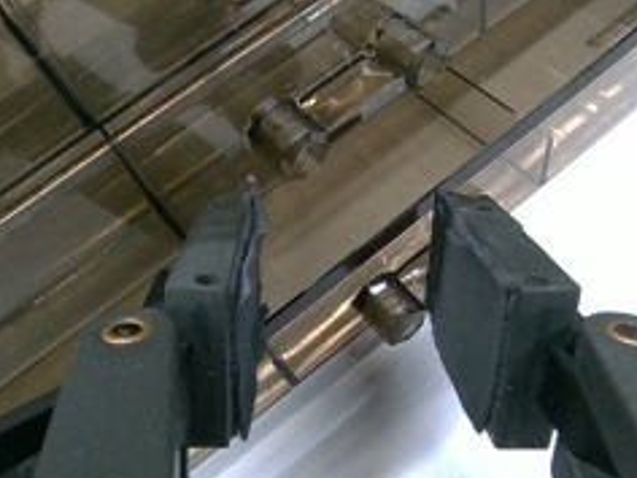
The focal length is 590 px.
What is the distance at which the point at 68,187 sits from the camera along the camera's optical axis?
78 millimetres

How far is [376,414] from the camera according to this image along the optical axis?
124 mm

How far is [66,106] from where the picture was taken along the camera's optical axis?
3.05 inches

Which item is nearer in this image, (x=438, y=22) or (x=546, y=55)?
(x=438, y=22)

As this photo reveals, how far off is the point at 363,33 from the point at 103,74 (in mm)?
44

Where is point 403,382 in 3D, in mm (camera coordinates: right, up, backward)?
(18, -31, -126)

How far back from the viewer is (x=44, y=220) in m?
0.078

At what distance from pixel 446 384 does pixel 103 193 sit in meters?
0.080

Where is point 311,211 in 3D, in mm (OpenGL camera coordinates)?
(-2, 6, -140)

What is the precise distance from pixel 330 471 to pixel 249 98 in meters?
0.076

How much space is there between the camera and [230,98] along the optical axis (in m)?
0.092

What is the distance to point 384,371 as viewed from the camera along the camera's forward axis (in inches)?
4.97

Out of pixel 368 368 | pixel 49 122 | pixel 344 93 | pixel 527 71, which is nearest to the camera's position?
pixel 49 122

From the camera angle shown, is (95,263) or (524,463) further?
(524,463)

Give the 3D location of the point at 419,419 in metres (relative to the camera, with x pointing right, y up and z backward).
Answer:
(0.021, -0.037, -0.122)

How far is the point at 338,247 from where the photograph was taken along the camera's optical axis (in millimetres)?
133

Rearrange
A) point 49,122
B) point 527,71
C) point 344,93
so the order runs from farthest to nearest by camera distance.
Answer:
point 527,71 > point 344,93 > point 49,122

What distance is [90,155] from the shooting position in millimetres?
78

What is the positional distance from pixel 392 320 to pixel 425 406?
0.123 ft

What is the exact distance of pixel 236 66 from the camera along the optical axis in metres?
0.088

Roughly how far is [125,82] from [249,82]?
0.78 inches

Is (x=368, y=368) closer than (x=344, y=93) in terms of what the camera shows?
No
